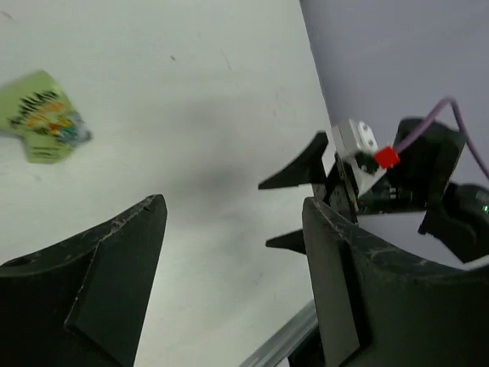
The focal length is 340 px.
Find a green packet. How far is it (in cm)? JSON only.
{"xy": [38, 115], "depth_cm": 35.5}
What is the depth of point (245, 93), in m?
0.60
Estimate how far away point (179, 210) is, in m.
0.47
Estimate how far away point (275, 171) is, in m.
0.63
